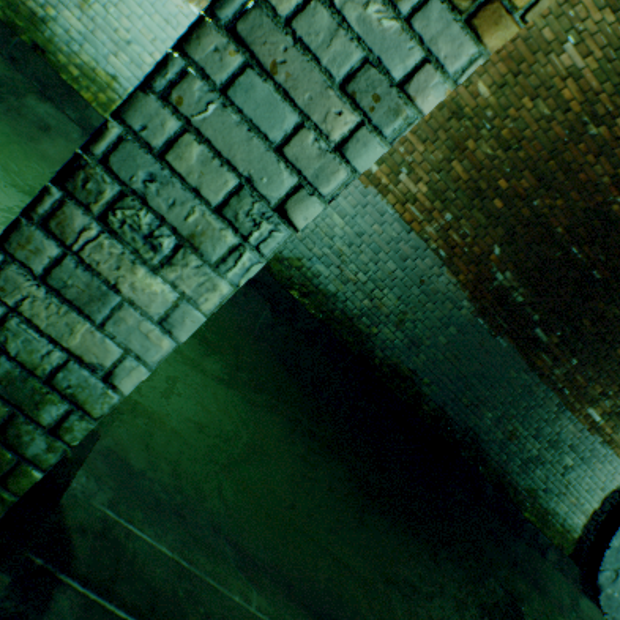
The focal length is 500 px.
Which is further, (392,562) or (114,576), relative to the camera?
(392,562)

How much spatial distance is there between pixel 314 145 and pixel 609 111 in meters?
5.14

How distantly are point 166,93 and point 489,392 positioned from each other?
6751 millimetres

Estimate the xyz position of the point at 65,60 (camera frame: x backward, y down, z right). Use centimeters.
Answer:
(-545, -265, -256)

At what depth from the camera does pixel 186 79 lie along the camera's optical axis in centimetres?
102

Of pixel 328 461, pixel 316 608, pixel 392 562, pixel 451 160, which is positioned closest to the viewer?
pixel 316 608

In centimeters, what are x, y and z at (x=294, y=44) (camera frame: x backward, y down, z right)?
(-100, -54, -3)

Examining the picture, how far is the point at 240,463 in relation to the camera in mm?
3924

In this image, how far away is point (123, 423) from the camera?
297 centimetres

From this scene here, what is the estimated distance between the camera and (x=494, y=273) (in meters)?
6.38

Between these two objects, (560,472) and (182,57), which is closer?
(182,57)

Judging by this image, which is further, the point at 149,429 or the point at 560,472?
the point at 560,472

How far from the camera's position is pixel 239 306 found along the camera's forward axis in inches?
229

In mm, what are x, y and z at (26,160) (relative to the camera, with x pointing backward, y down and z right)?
(-4683, -1356, -2522)

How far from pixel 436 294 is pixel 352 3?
225 inches

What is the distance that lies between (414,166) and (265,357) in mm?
2837

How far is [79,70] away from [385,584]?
5858 mm

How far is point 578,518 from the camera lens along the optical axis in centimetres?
773

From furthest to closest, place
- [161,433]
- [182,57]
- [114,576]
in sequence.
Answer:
1. [161,433]
2. [114,576]
3. [182,57]

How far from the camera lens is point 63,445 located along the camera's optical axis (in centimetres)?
125

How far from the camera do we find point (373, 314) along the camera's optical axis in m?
6.50

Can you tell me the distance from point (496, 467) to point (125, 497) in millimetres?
6485

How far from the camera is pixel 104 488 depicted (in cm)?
200
